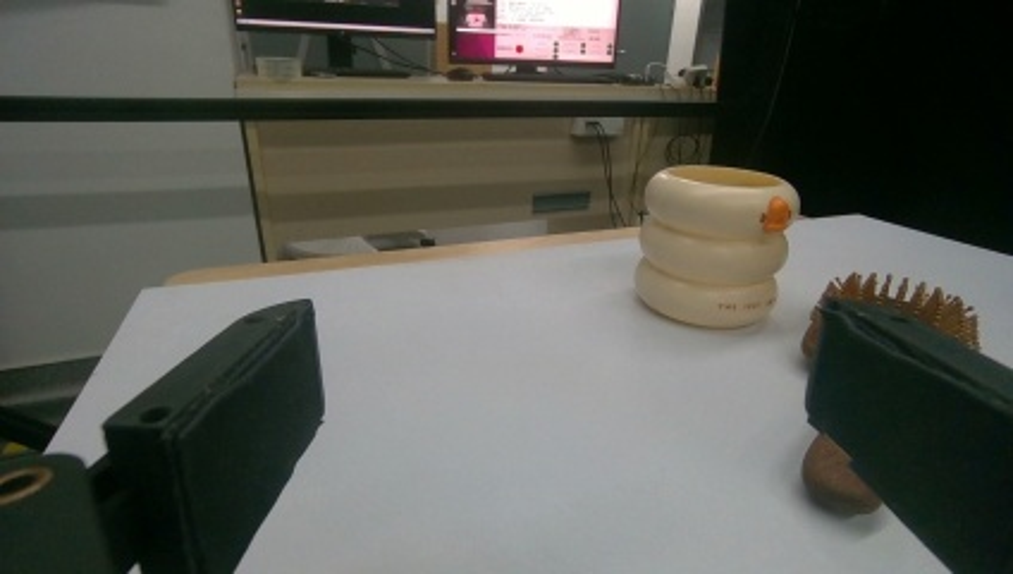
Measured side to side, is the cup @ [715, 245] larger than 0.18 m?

no

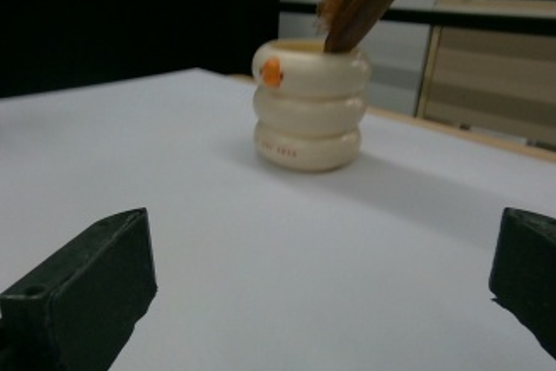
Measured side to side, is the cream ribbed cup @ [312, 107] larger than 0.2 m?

no

